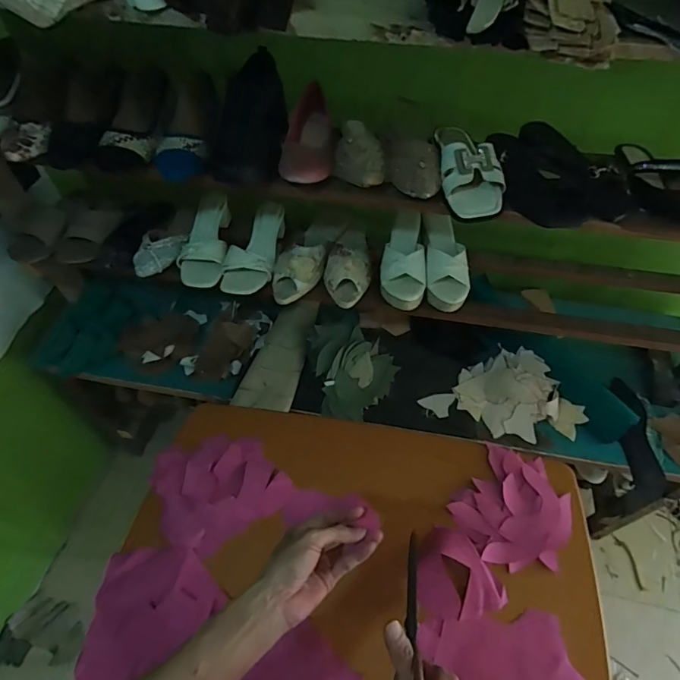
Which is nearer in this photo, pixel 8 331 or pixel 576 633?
pixel 576 633

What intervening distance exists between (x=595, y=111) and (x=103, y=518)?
1.700 m

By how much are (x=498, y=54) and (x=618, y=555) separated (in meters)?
1.378

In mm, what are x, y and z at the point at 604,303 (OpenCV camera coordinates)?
(718, -98, 1219)

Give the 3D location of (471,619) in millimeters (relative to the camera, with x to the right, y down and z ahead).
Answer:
(192, 408, 655)

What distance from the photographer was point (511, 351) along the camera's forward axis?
1.014m

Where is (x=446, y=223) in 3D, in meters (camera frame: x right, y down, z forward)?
(0.205, -0.224, 0.865)

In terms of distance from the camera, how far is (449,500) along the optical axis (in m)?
0.760

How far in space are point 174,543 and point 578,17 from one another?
2.800 ft

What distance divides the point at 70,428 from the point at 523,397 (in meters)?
1.064

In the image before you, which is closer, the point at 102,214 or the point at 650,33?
the point at 650,33

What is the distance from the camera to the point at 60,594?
1350mm

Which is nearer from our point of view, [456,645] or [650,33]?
[650,33]

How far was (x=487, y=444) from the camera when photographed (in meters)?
0.829

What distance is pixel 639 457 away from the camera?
914 millimetres

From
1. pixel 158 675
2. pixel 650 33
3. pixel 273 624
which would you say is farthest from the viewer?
pixel 650 33

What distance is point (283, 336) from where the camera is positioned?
996 mm

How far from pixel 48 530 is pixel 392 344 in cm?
105.4

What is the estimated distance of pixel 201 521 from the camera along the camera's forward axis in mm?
736

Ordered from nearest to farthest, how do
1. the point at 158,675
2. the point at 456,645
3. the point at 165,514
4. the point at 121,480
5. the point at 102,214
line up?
1. the point at 158,675
2. the point at 456,645
3. the point at 165,514
4. the point at 102,214
5. the point at 121,480

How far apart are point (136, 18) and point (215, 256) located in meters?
0.397

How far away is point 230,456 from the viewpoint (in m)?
0.796

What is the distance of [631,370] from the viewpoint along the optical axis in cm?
101.7
